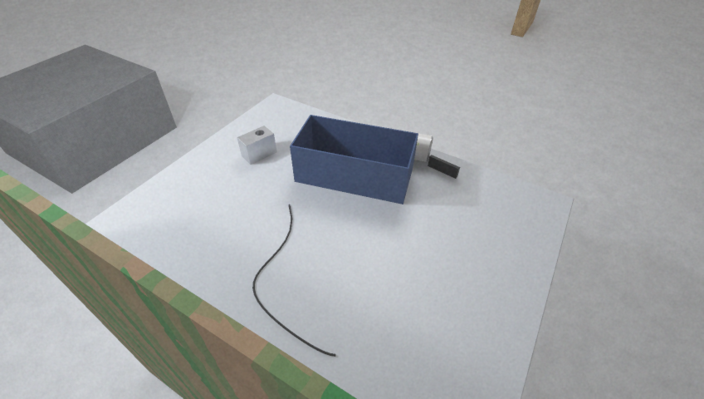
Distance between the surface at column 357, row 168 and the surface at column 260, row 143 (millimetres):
272 millimeters
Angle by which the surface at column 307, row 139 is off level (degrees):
90°
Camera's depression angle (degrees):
46°
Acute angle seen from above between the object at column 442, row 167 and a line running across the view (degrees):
37°
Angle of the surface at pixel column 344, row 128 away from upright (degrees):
0°
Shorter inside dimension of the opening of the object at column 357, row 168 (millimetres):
123 millimeters
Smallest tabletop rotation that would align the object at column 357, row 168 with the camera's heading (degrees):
75°
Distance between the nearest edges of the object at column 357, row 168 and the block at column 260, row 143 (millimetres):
86 millimeters
